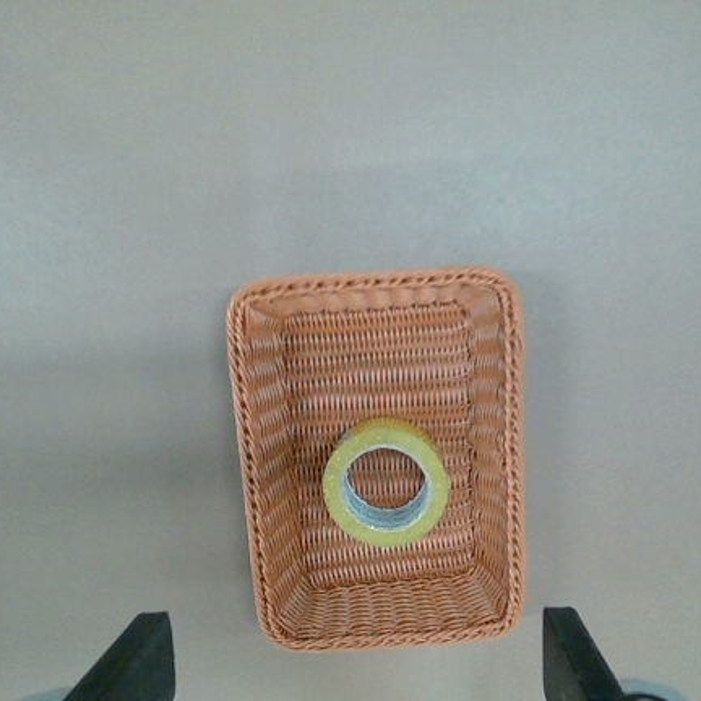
I'd like the distance from the camera to the shallow yellow woven tray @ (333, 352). (Unit: centimetres)
57.8cm.
How long is a straight line from the fingertips to the tape (centimetres)?
42.0cm.
Horizontal alignment with the shallow yellow woven tray requires moving which way, left or right?
Left.
